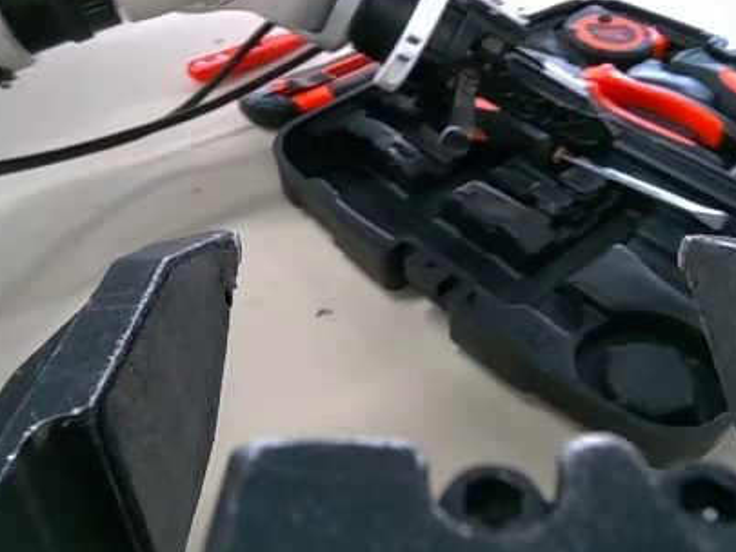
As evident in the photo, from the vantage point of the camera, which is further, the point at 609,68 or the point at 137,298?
the point at 609,68

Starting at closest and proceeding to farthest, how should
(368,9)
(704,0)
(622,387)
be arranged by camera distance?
1. (622,387)
2. (368,9)
3. (704,0)

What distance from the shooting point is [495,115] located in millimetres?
346

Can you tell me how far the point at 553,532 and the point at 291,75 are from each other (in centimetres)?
39.6

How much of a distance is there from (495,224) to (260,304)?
10.5 cm

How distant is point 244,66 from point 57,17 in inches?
7.14

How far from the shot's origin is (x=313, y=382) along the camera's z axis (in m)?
0.277

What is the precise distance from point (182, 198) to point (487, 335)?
0.580 ft

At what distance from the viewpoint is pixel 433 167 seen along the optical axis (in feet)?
1.110

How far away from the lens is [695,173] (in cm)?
31.7

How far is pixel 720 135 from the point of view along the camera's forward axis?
35.2cm

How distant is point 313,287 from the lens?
313 millimetres

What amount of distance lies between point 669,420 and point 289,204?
200 mm

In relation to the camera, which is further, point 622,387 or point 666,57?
point 666,57

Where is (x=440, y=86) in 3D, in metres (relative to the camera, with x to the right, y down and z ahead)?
(0.034, -0.089, 0.330)

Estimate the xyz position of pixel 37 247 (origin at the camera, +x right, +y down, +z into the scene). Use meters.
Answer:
(-0.152, -0.013, 0.339)

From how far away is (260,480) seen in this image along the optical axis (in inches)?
2.07

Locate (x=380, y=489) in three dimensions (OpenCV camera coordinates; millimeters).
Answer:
(1, 15, 51)

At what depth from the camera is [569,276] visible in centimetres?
29.1

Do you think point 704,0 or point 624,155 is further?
point 704,0

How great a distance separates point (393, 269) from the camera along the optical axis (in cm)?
30.1

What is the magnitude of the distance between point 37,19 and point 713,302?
10.31 inches

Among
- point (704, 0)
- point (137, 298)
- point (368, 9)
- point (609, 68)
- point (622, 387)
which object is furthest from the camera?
point (704, 0)
